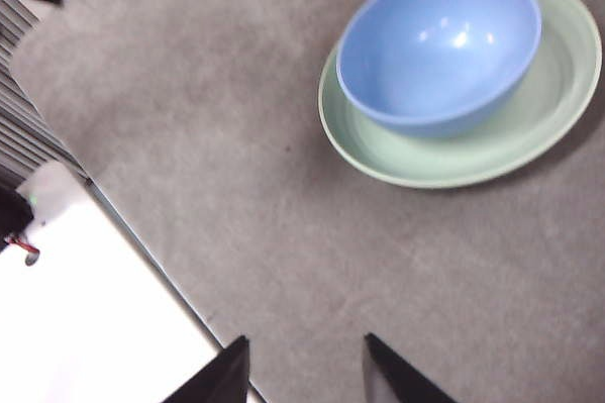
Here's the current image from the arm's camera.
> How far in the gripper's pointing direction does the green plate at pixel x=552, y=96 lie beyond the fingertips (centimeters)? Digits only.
22.8
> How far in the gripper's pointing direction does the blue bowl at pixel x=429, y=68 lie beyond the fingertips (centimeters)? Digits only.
28.8
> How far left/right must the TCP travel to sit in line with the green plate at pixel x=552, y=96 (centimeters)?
17.2 to the right
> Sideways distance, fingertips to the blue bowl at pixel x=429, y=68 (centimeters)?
10.0 to the right
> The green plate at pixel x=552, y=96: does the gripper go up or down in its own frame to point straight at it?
up
